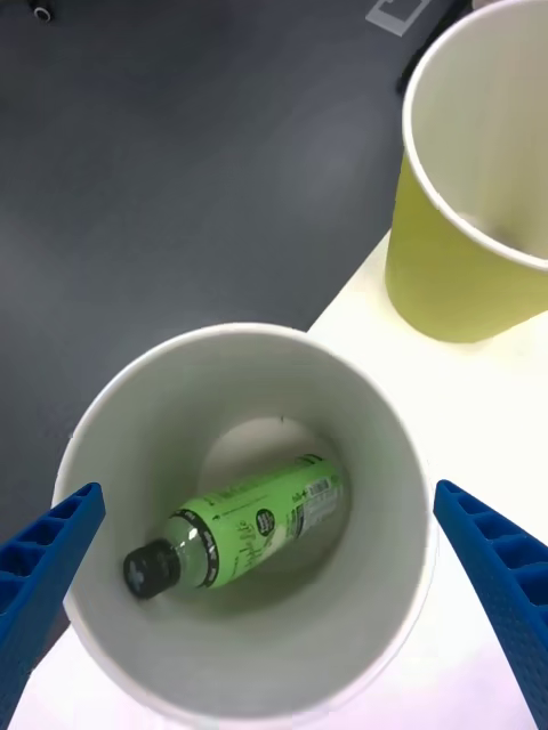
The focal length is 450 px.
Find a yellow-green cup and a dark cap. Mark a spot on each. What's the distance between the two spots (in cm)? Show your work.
Yellow-green cup: pixel (468, 236), depth ≈ 26.8 cm
Dark cap: pixel (153, 568), depth ≈ 26.5 cm
Offset in the image plane ≈ 27.4 cm
Depth offset = 26.8 - 26.5 = 0.3 cm
Straight-line distance = √(offset in the image plane² + depth offset²) = √(27.4² + 0.3²) = 27.4 cm
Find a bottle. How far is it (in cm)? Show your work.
Pixel: (225, 536)
Edges: (214, 491), (252, 567)
Apparent span = √((252 - 214)² + (567 - 491)²) = 85 px
Physical span ≈ 5.6 cm
Distance from the camera = focal length × physical span / apparent span = 450 × 5.6 / 85 = 29.6 cm
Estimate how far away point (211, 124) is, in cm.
146.3
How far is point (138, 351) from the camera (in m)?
1.308
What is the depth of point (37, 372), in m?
1.313
